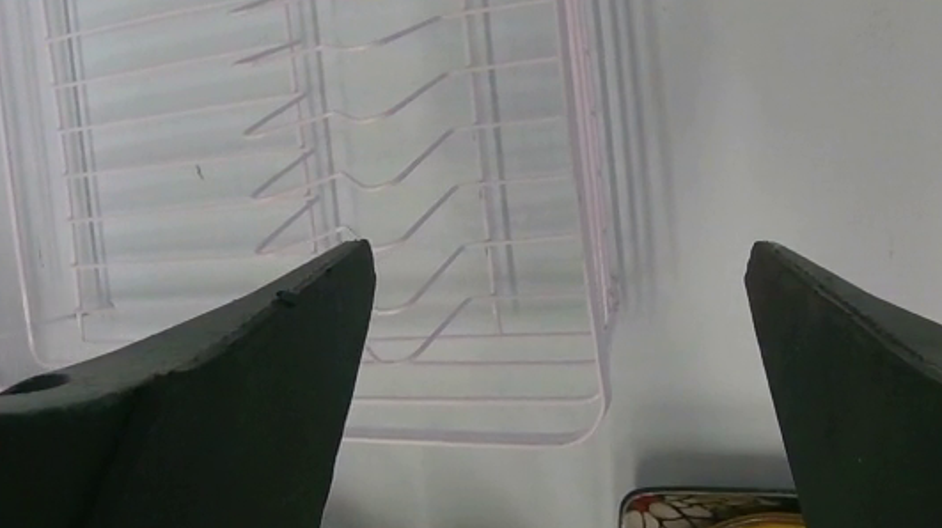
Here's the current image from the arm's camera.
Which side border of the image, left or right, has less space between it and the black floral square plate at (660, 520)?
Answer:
right
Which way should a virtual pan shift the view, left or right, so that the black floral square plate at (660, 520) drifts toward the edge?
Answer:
left
